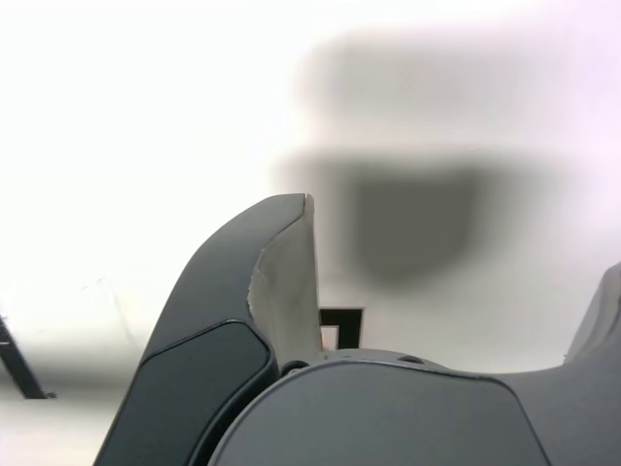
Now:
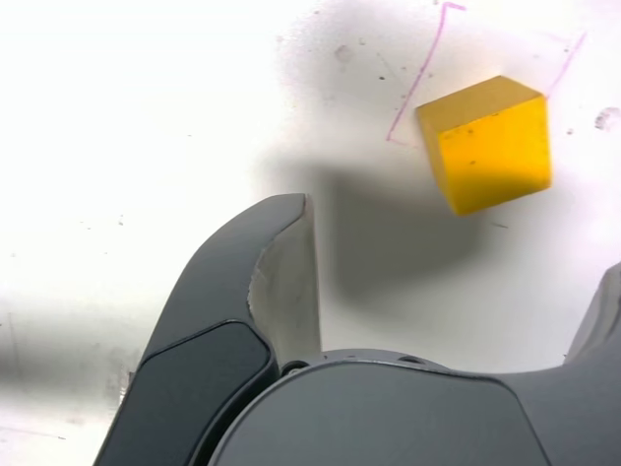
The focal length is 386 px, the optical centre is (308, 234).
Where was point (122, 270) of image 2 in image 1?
[196, 181]
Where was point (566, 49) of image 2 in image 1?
out of view
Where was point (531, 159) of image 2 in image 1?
out of view
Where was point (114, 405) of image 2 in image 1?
hidden
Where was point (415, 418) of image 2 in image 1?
on the gripper
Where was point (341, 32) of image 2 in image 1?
out of view
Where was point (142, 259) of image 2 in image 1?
[213, 162]
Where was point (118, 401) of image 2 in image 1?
hidden
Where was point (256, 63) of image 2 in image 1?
out of view
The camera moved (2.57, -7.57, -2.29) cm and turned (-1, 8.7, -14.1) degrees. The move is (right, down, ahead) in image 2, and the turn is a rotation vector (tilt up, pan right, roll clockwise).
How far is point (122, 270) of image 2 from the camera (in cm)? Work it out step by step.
Match in image 1: (196, 181)
Lens distortion: small
Corrected for the turn = (196, 181) rotated by (1, -8.7, 14.1) degrees = (148, 136)
Shift in y = 136 - 270 = -134 px
Pixels from centre = 136 - 234 = -98 px
Depth = (focal length * move down - pixels from centre * move ahead) / shift = (386 * (-7.57) - (-98) * (-2.29)) / (-134) = (-2922.02 - 224.42) / (-134) = -3146.44 / (-134) = 23.5 cm
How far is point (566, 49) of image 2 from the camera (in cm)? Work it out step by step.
Match in image 1: out of view, so can't triangulate
Depth by eye: about 16.8 cm
